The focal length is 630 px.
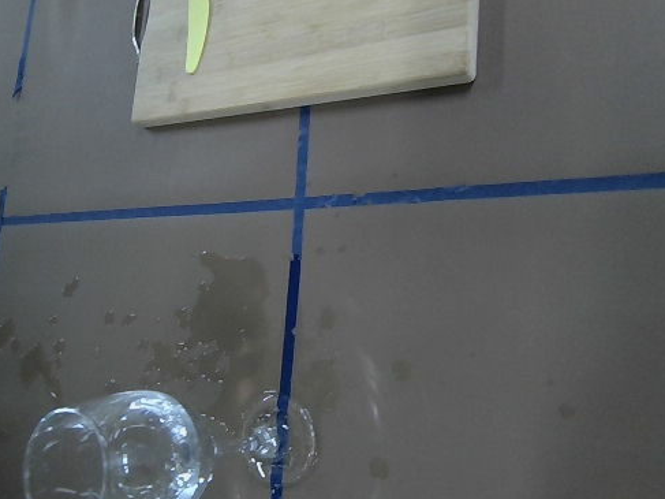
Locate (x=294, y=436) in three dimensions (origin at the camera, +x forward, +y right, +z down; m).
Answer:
(0.476, -0.029, 0.141)

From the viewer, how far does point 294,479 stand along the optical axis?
0.470 meters

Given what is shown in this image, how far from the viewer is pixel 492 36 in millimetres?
457

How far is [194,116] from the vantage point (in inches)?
22.37

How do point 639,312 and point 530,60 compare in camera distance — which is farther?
point 530,60

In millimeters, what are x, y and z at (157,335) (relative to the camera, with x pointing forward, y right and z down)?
(559, -157, 77)

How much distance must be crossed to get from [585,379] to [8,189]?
626mm

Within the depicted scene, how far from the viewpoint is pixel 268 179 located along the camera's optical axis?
1.740ft

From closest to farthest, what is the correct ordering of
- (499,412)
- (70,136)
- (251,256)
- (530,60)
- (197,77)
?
(499,412)
(530,60)
(251,256)
(197,77)
(70,136)

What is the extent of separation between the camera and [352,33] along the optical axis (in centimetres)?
49.5

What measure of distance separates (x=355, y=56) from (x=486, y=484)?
0.320m

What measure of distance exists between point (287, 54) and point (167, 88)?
5.20 inches

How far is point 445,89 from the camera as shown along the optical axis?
18.42 inches

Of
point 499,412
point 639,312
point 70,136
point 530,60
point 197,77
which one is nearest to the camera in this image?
point 639,312

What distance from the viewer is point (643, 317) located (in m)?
0.382

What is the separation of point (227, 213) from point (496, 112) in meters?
0.237

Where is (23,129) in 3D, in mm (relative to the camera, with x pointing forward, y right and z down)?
(710, -355, -138)

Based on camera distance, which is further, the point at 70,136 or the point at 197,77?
the point at 70,136

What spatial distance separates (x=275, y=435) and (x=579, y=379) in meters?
0.224

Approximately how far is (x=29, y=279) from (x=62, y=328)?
0.080 meters

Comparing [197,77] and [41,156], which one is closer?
[197,77]

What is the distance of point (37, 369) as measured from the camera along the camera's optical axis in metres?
0.628

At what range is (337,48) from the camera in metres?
0.500
